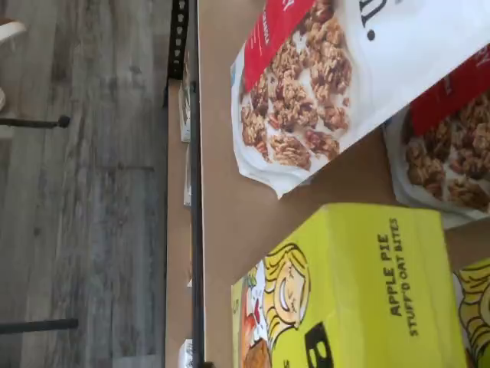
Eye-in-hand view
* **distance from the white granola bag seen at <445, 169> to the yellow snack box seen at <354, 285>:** 18.0 centimetres
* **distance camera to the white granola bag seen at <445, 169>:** 30.5 centimetres
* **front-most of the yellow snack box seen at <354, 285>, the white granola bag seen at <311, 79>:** the yellow snack box
